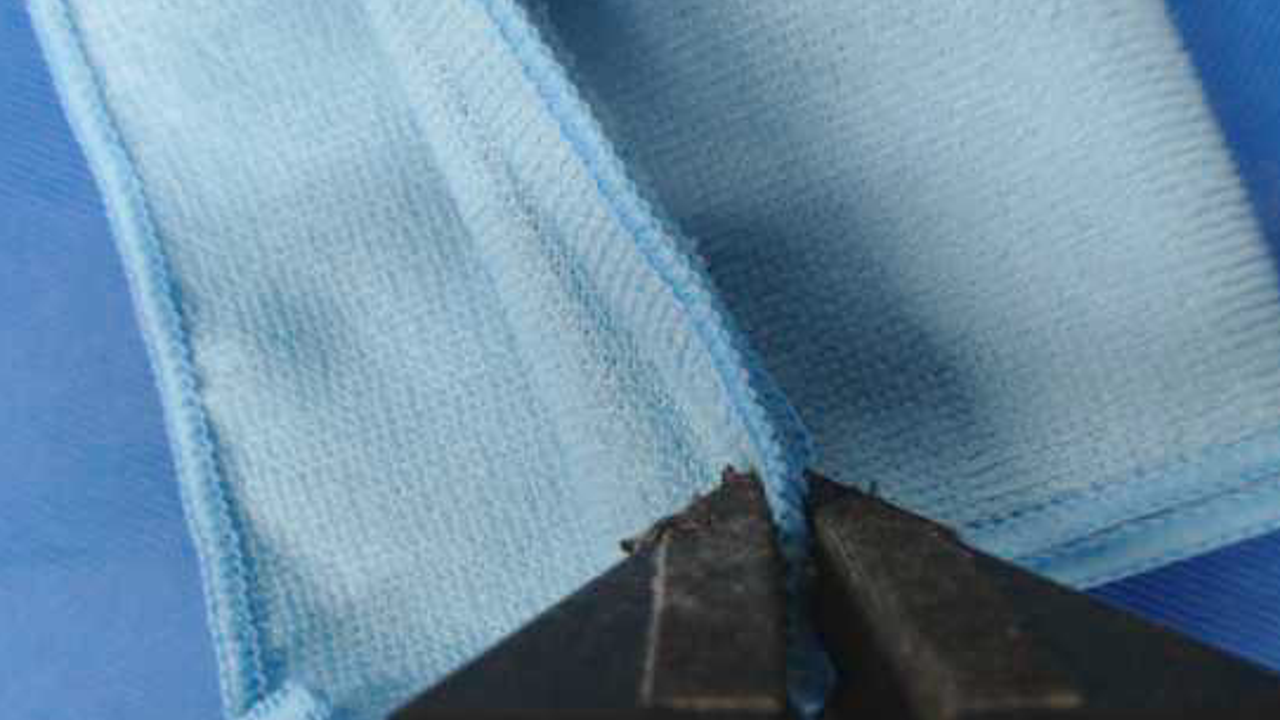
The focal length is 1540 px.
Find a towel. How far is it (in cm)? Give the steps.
Pixel: (428, 112)
Opposite edges: (146, 341), (1187, 65)
Size in pixels = √((1187 - 146)² + (341 - 65)²) = 1077 px
Real size ≈ 13.3 cm
Depth = focal length · real size / size in pixels = 1540 · 13.3 / 1077 = 19.0 cm
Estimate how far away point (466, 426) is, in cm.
18.8
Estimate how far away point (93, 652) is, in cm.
20.7
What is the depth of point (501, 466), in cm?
18.7
